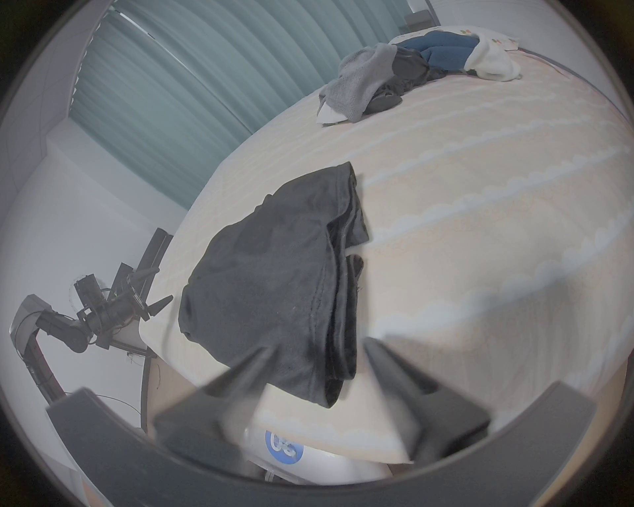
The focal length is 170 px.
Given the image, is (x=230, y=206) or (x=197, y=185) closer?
(x=230, y=206)

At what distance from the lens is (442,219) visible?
0.116 metres

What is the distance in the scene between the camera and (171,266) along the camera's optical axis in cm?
56.1

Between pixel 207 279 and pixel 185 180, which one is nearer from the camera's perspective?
pixel 207 279

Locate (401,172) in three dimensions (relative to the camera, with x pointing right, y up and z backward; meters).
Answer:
(0.090, 0.087, -0.161)

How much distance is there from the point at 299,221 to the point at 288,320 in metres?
0.115

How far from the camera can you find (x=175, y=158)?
1.439 metres

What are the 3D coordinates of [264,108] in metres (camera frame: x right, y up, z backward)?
(-0.453, 1.252, -1.167)

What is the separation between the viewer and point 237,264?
0.234 metres

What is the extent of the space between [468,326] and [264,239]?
9.00 inches

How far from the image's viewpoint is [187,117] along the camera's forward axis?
1.109 m

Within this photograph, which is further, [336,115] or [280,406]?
[336,115]

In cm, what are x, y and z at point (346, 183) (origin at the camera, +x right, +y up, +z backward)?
(3.1, 7.4, -17.3)

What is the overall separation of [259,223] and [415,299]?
21.6 centimetres

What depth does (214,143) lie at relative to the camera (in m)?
1.394

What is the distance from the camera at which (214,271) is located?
26.1 cm

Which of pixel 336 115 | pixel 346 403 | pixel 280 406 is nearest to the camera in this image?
pixel 346 403

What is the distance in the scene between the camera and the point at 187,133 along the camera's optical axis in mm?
1246

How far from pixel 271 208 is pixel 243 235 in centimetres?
7.3

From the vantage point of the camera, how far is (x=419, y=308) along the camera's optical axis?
99 mm

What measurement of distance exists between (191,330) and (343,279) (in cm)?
24.6

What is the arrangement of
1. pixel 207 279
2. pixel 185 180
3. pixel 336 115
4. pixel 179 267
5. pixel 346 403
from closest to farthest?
pixel 346 403 < pixel 207 279 < pixel 336 115 < pixel 179 267 < pixel 185 180

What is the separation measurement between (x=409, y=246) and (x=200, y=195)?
1.281 m
